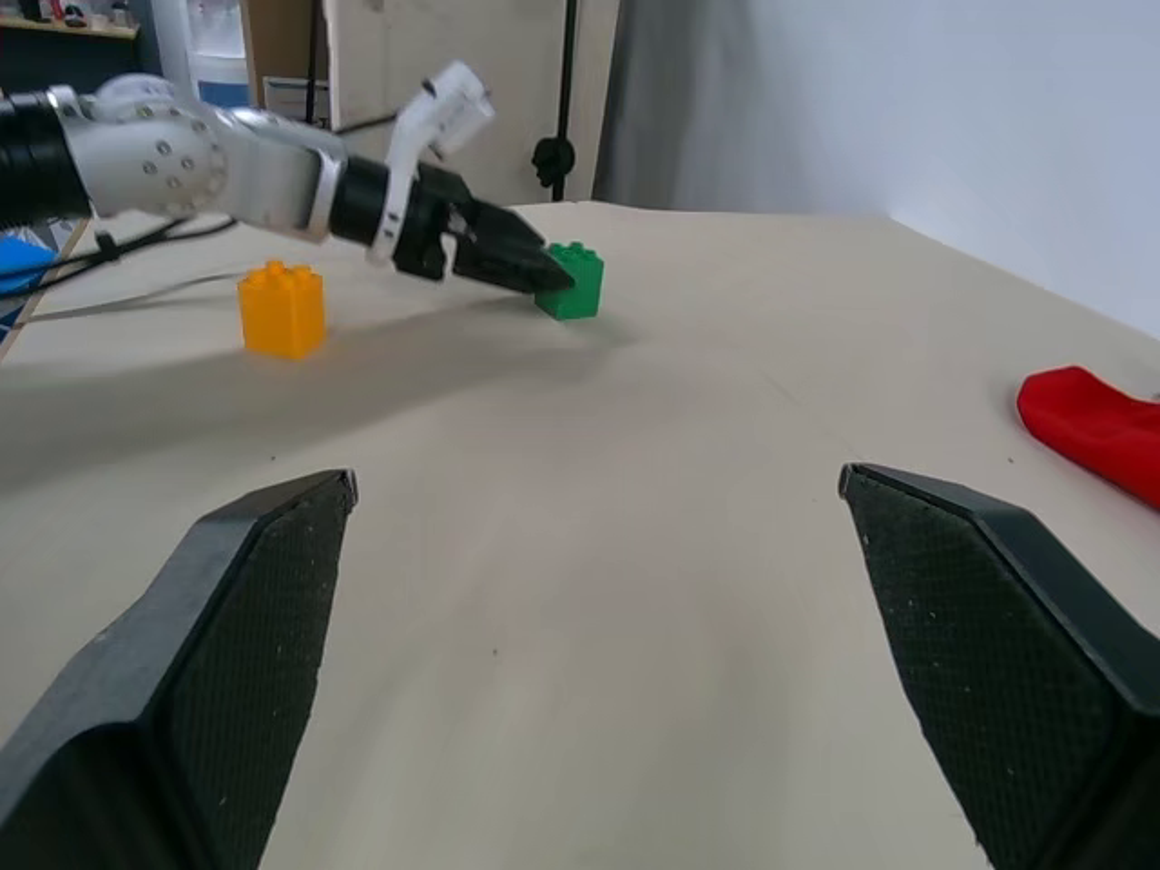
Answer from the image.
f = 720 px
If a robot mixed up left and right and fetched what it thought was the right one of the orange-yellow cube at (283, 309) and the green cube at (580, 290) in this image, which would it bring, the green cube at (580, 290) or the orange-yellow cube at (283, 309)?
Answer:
The orange-yellow cube.
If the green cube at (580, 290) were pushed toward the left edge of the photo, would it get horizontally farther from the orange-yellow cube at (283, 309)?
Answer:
No.
